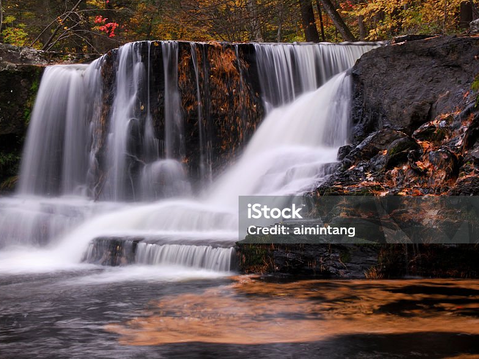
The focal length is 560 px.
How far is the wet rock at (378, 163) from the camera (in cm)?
754.7
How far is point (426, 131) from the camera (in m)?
7.934
